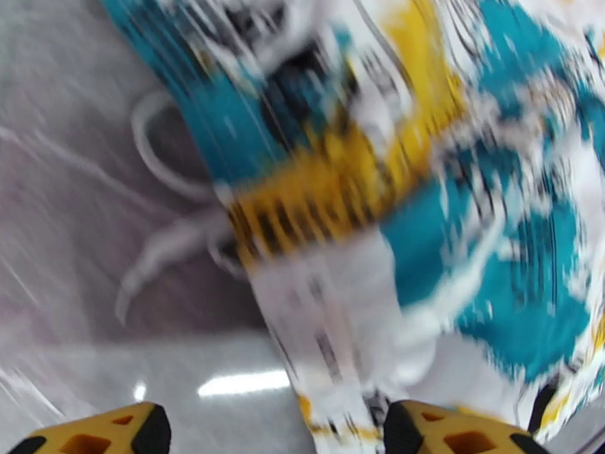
- Estimate how much forward motion is left before the fingertips draw level with the cloth at 448,202. Report lengths in centimeters.
- The approach-axis offset between the TCP and the cloth at 448,202 is 4.2cm.
- In which lateral direction, left or right, does the cloth at 448,202 sit relative to the gripper?
- To bring the tool in line with the cloth at 448,202, nudge it right.
- Is it an upward or downward move in the gripper's image to point at the cloth at 448,202?
- In this camera frame, the fingers aim at the cloth at 448,202 once they move up.
